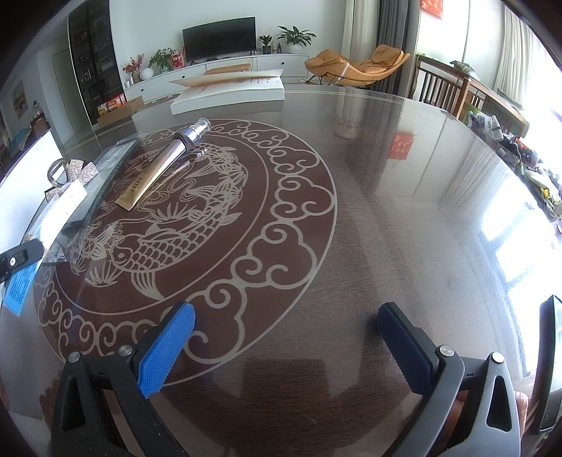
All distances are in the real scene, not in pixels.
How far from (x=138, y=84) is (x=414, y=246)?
326.9 cm

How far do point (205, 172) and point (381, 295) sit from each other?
18.3 cm

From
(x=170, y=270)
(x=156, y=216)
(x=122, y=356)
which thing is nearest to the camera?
(x=122, y=356)

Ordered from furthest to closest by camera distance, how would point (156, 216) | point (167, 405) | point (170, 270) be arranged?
point (156, 216) > point (170, 270) > point (167, 405)

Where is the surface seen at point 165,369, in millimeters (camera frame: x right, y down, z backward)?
(-51, 55, -71)

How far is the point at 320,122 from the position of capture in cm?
26.0

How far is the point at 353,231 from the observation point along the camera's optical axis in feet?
0.491

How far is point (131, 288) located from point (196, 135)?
0.590 ft

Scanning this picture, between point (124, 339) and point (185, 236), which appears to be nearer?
point (124, 339)

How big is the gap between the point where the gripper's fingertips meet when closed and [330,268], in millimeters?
34

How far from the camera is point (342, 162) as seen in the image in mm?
201

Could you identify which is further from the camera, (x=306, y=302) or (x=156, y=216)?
(x=156, y=216)

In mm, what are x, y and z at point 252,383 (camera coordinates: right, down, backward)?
(-16, 72, -93)

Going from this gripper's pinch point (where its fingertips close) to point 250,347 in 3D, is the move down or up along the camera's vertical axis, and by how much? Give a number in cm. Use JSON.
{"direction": "down", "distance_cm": 1.9}

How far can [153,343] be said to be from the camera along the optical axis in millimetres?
70

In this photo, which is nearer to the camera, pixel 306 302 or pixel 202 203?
pixel 306 302

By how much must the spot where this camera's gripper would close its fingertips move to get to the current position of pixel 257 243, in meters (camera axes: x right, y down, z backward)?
(-0.018, -0.035, -0.014)

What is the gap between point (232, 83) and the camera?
1.086 ft

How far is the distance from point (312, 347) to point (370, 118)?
33.0 centimetres

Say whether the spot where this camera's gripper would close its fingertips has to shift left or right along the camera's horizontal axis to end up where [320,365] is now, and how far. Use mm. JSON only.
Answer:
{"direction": "right", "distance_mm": 18}

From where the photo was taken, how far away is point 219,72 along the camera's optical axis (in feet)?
5.692

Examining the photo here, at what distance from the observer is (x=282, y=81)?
6.900 ft

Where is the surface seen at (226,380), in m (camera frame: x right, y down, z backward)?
(-0.030, 0.072, -0.093)

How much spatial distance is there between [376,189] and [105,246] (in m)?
0.246

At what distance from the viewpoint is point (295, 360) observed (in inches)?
3.95

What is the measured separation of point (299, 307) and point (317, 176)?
118mm

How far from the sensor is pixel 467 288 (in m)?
0.119
